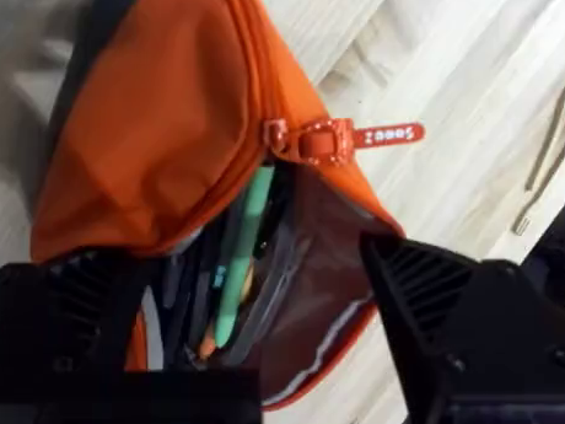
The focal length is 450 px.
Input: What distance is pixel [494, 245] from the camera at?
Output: About 19.6 inches
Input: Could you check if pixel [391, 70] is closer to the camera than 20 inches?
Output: Yes
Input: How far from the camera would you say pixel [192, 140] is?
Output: About 6.9 inches
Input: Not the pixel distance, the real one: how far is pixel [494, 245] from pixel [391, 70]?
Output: About 11.0 inches
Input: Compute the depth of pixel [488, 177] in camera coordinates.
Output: About 17.0 inches
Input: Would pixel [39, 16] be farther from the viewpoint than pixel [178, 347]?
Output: No
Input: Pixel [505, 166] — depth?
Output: About 17.5 inches
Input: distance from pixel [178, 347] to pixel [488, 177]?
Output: About 12.9 inches
